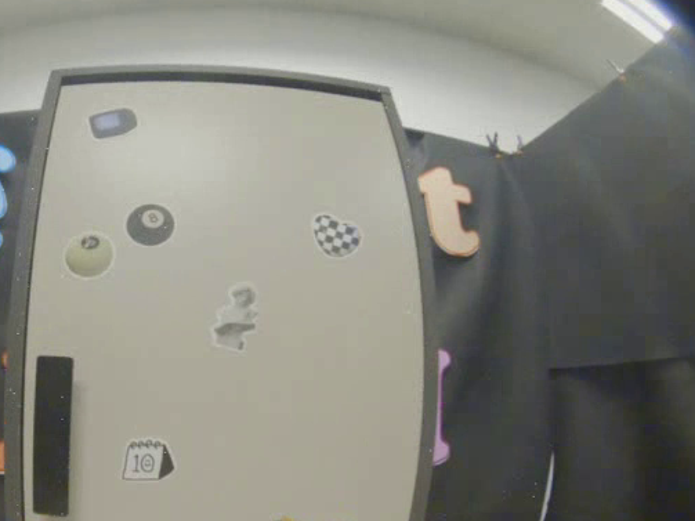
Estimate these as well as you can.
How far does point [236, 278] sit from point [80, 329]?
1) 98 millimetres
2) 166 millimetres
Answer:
2
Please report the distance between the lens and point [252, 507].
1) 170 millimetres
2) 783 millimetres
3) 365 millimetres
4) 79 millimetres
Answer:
3
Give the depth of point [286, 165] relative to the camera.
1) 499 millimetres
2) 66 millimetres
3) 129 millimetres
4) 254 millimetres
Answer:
1
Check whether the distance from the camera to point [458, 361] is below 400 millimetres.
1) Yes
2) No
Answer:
2
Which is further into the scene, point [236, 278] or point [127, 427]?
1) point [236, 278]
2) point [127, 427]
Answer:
1
